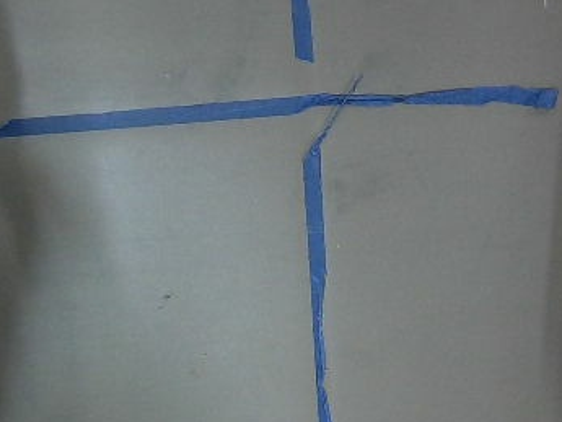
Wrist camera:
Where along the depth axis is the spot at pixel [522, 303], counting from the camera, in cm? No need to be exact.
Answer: 45cm
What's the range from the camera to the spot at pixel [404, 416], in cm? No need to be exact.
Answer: 47cm
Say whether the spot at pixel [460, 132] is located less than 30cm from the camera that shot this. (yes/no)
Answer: no
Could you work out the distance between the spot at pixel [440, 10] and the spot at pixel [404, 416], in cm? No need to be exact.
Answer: 24cm
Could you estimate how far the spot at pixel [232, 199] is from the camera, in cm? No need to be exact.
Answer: 44cm
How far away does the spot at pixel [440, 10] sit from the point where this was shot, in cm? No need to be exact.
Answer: 41cm
